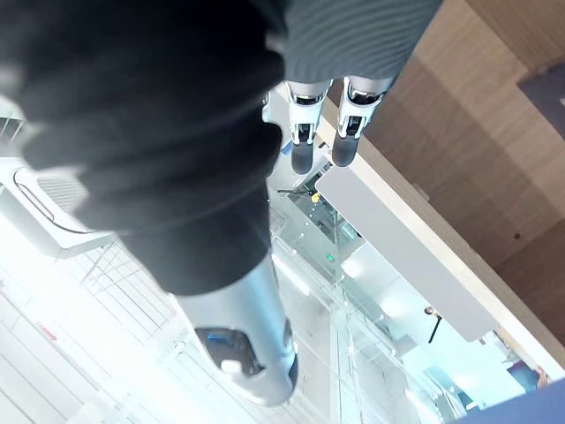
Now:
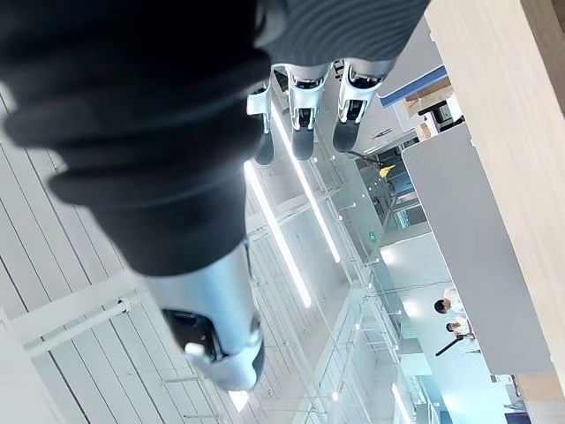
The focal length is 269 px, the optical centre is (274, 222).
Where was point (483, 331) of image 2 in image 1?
[444, 308]
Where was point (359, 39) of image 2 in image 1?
on the gripper
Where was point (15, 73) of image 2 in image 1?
on the gripper
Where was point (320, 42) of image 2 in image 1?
on the gripper
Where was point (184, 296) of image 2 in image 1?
on the gripper
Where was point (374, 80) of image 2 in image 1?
on the gripper
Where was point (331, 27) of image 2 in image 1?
on the gripper
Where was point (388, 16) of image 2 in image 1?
on the gripper
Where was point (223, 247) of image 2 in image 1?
on the gripper
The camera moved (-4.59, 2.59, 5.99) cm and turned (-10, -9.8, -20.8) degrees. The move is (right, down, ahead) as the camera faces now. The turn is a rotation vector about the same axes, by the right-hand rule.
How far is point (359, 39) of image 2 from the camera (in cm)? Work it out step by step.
Same point in image 1: it moves with the camera, so can't triangulate
Depth by eye: about 7.3 cm
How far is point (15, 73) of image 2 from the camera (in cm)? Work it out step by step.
Same point in image 1: it moves with the camera, so can't triangulate
Depth by eye: about 3.7 cm
